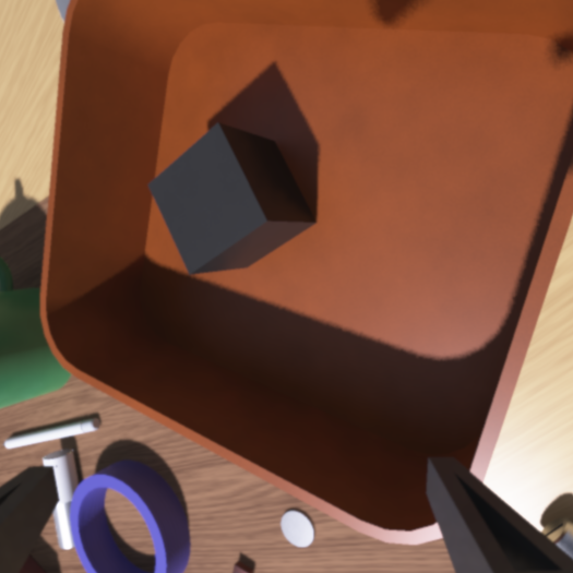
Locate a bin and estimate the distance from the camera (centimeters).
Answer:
(393, 191), 23.2 centimeters

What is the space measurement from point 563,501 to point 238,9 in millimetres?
279

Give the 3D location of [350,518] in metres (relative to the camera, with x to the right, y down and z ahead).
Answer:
(0.025, 0.089, 0.183)

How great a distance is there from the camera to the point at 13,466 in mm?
421

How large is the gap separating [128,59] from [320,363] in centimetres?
19.7

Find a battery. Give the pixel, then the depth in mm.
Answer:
[67,490], 363 mm

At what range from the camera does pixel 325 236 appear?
0.25 m

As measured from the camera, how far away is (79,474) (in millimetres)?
377

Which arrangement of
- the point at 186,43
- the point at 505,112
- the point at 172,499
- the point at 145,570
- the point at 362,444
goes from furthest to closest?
the point at 145,570 > the point at 172,499 > the point at 186,43 > the point at 362,444 > the point at 505,112

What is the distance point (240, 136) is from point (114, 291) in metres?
0.14

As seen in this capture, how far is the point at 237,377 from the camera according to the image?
0.28 m

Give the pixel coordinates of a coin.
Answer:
(298, 527)

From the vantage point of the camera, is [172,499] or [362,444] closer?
[362,444]

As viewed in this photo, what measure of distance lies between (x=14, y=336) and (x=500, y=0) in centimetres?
33.2

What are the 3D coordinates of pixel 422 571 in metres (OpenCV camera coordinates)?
(0.071, 0.147, 0.248)

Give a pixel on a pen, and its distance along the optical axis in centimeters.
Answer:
[54,433], 37.4 centimeters

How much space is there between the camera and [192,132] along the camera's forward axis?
0.29m

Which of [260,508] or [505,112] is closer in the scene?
[505,112]

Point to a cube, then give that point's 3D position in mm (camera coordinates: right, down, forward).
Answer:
(229, 201), at (-26, -39, 217)

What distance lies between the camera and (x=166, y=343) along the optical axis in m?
0.31

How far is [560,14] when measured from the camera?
168 millimetres

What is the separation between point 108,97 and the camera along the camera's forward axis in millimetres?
259
